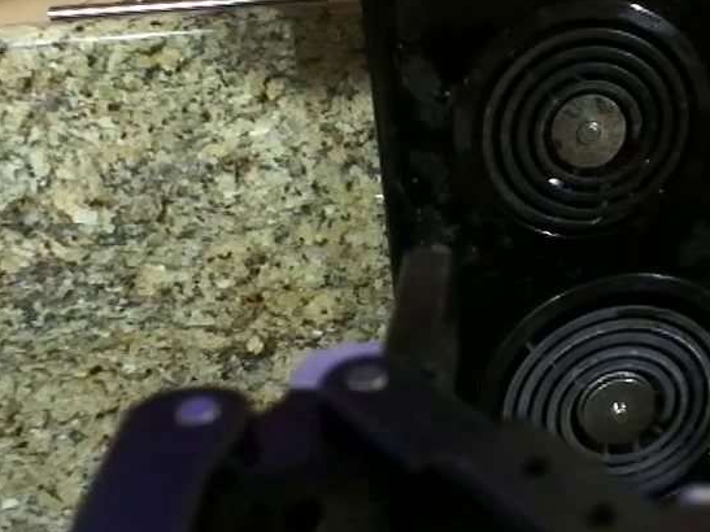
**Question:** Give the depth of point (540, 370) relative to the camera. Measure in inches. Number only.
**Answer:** 29.7

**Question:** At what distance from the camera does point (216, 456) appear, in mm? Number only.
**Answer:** 105

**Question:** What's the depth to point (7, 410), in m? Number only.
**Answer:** 0.809

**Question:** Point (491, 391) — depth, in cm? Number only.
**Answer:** 76.2

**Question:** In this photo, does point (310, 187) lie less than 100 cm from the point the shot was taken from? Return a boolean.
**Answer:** True

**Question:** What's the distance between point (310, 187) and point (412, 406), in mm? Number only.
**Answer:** 624

